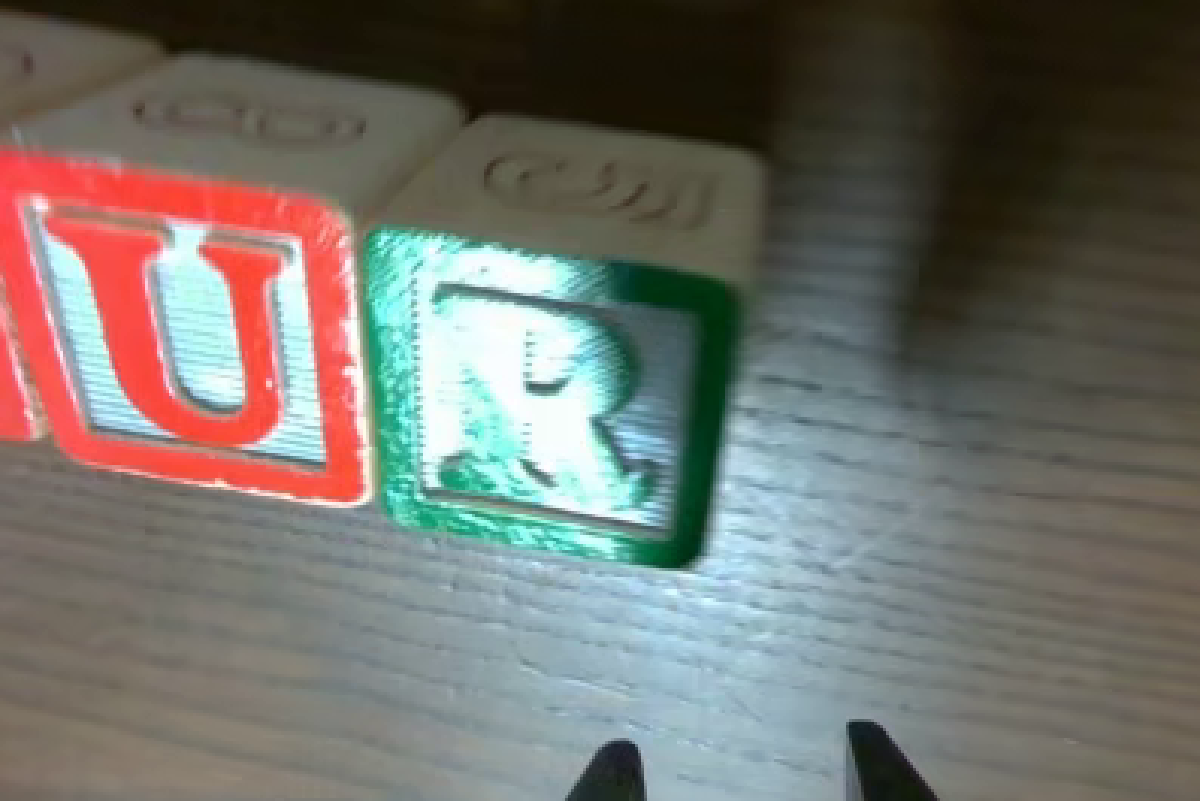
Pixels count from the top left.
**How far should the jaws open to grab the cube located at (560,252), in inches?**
Approx. 1.1 in.

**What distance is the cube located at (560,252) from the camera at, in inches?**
Approx. 2.9 in.

